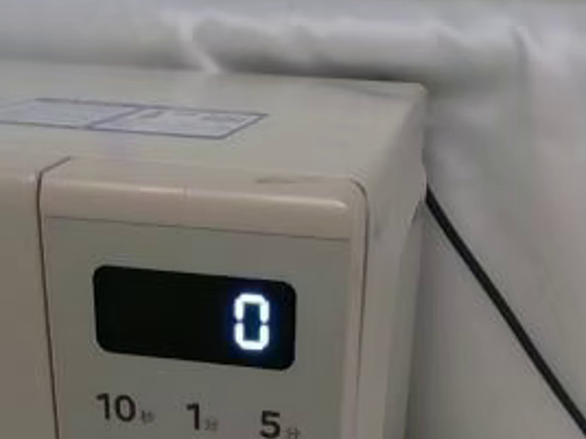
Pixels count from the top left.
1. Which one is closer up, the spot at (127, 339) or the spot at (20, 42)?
the spot at (127, 339)
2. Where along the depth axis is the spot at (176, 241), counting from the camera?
approximately 21.3 centimetres
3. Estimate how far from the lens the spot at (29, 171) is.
approximately 22.2 centimetres
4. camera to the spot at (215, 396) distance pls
approximately 22.1 centimetres
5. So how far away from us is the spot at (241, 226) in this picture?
approximately 20.9 centimetres
